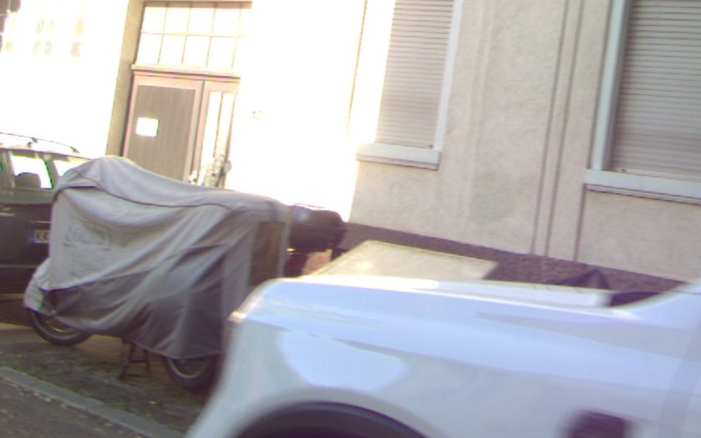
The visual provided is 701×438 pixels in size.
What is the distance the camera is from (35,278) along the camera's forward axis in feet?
22.8

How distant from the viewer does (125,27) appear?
39.7 ft

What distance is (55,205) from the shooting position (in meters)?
6.59

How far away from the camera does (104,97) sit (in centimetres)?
1216

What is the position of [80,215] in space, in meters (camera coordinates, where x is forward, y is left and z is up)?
(6.43, 1.84, 0.04)

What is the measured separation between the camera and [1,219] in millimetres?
7193

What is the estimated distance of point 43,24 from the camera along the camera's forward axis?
15.4 meters

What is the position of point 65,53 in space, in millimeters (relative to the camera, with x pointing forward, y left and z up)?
(13362, 4086, 2349)

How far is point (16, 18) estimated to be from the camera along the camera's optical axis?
14161 mm

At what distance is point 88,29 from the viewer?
1309 cm

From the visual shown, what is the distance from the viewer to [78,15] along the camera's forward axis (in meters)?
15.8

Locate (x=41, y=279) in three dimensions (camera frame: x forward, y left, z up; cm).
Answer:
(690, 225, -42)
